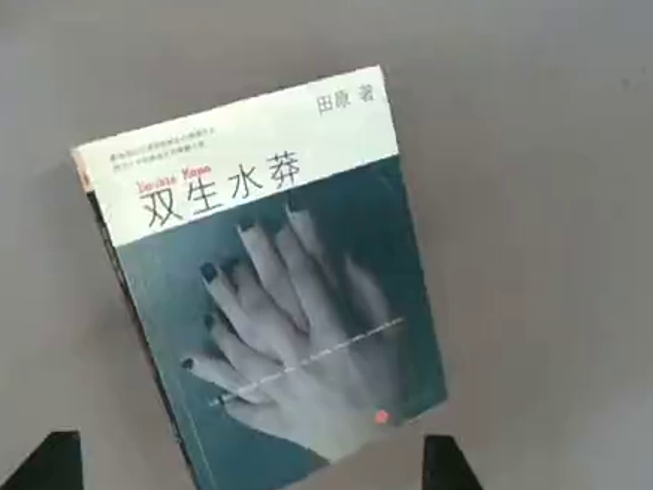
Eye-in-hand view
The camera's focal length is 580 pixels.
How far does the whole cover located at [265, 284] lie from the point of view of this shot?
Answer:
Roughly 31.0 centimeters
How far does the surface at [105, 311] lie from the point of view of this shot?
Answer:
Roughly 31.2 centimeters
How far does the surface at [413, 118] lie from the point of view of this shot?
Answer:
Roughly 34.5 centimeters
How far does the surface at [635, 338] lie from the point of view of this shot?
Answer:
Roughly 42.4 centimeters
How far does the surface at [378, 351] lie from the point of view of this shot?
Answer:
Roughly 34.6 centimeters
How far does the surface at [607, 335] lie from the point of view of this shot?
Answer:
Roughly 41.6 centimeters
